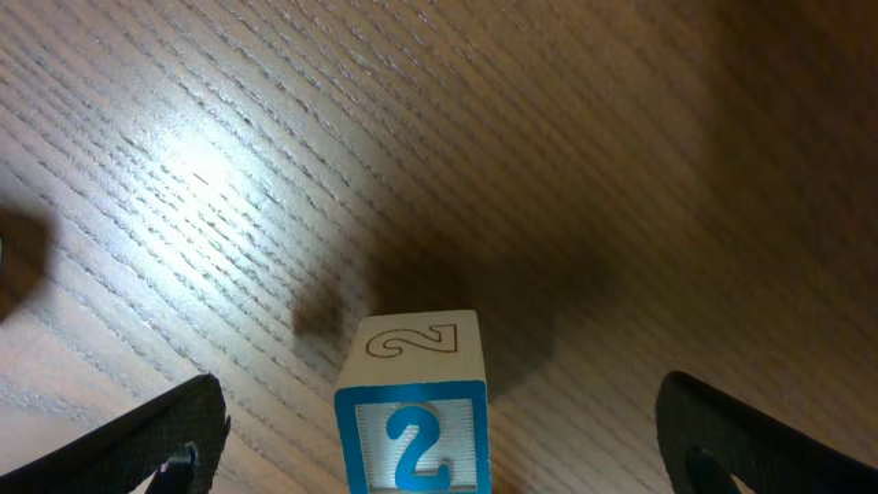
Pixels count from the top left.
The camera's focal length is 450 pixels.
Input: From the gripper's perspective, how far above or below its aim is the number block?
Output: 0.011 m up
